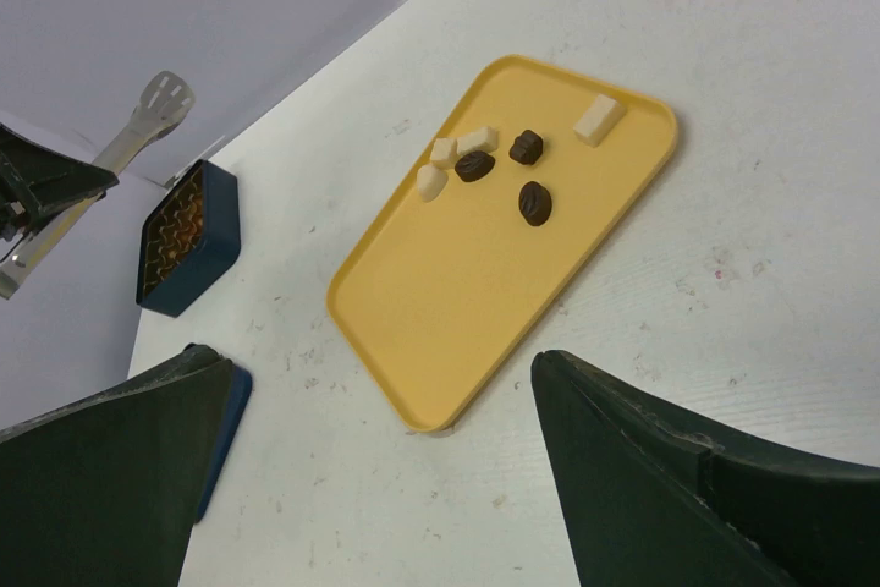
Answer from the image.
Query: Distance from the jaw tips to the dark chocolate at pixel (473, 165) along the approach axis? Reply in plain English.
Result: It's 30.5 cm.
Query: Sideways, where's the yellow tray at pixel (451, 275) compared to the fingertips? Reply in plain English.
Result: Best guess: 5.8 cm right.
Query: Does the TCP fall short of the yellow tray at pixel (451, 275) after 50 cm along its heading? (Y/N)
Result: N
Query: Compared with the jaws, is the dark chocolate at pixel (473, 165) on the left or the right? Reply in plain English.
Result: Right, judging by the image.
